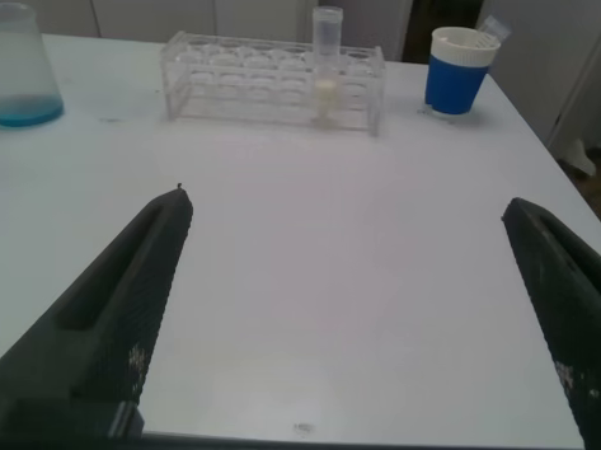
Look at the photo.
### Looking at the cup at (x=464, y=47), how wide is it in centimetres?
Approx. 6.3 centimetres

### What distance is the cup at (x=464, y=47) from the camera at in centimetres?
Approx. 44.8 centimetres

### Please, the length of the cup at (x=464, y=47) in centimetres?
Approx. 10.2 centimetres

